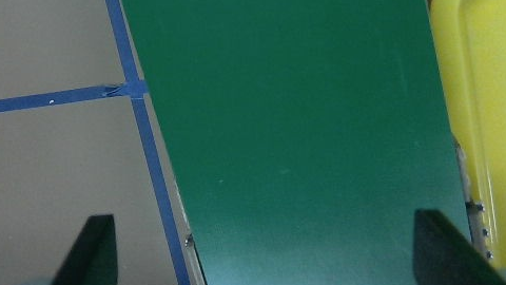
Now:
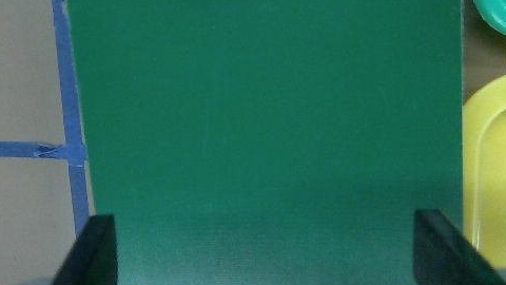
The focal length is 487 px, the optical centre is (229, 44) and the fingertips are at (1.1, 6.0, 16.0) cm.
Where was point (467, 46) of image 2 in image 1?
out of view
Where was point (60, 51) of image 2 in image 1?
[110, 6]
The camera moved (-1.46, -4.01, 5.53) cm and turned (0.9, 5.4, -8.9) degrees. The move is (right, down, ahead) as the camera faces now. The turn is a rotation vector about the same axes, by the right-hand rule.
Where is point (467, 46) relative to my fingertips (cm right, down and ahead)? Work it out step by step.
Same point in image 1: out of view, so can't triangulate
Depth by eye ~ 24.2 cm
Right of the camera = (x - centre x) * depth / focal length = (467 - 229) * 24.2 / 487 = 11.8 cm
Down from the camera = (y - centre y) * depth / focal length = (46 - 44) * 24.2 / 487 = 0.1 cm
From the fingertips = (right, down, depth) - fingertips = (11.8, 0.1, 24.2) - (1.1, 6.0, 16.0) = (10.7, -5.9, 8.2) cm
Between the fingers? no
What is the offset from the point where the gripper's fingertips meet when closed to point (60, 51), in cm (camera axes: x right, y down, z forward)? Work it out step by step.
Same point in image 1: (110, 6)
Lens distortion: small
Corrected for the turn = (110, 6) rotated by (-0.9, -5.4, 8.9) degrees = (67, -9)
Parallax in y = -9 - 51 = -60 px
Pixels from centre = -9 - 44 = -53 px
Depth = (focal length * move down - pixels from centre * move ahead) / parallax = (487 * (-4.01) - (-53) * 5.53) / (-60) = (-1952.87 - (-293.09)) / (-60) = -1659.78 / (-60) = 27.7 cm
Right of the camera = (x - centre x) * depth / focal length = (60 - 229) * 27.7 / 487 = -9.6 cm
Down from the camera = (y - centre y) * depth / focal length = (51 - 44) * 27.7 / 487 = 0.4 cm
From the fingertips = (right, down, depth) - fingertips = (-9.6, 0.4, 27.7) - (1.1, 6.0, 16.0) = (-10.7, -5.6, 11.7) cm
Between the fingers? no
